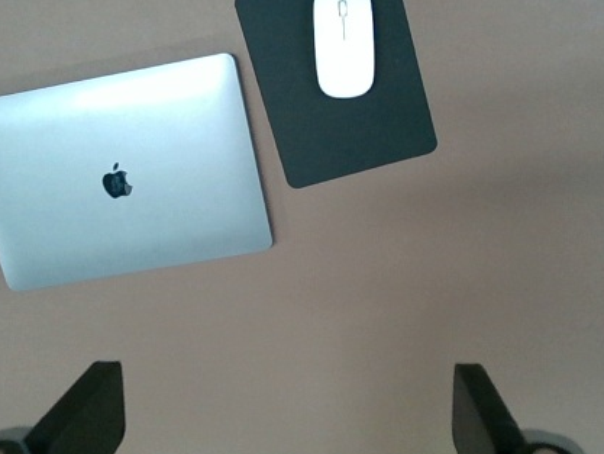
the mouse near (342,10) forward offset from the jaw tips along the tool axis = 0.396 m
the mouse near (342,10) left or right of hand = right
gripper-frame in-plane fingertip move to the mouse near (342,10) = right 0.028 m / up 0.192 m
